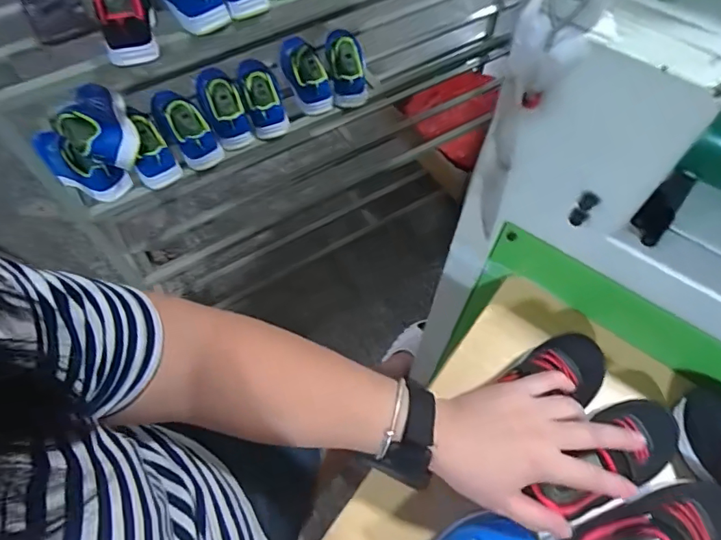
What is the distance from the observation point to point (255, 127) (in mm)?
851

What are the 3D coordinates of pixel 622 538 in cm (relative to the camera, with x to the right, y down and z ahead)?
(20.8, 21.3, 38.0)

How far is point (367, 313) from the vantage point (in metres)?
1.413

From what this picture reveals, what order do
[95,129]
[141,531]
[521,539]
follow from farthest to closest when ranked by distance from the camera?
1. [95,129]
2. [521,539]
3. [141,531]

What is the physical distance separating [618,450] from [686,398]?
0.148 m

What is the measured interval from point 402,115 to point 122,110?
0.803 meters

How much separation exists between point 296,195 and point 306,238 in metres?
0.199

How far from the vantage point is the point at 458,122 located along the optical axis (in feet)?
4.312

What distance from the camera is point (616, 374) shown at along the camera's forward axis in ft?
1.693

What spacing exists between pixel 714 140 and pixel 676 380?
0.257 meters

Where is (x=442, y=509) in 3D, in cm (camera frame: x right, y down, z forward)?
(7.6, 22.1, 44.1)

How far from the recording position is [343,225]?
4.535ft

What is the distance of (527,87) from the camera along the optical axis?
37.8cm

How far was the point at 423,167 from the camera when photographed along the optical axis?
141.8 cm

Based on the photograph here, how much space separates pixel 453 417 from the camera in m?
0.394

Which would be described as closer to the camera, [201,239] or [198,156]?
[198,156]

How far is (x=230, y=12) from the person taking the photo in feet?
2.164

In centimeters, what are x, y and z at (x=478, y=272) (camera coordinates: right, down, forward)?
(15.1, 0.4, 61.4)

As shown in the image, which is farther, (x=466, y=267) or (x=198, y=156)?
(x=198, y=156)

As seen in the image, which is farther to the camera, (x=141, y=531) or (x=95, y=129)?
(x=95, y=129)

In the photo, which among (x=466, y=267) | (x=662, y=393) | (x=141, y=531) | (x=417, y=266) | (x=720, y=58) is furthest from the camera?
(x=417, y=266)

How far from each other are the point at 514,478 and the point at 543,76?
31.3 cm

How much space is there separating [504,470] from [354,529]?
0.156 metres
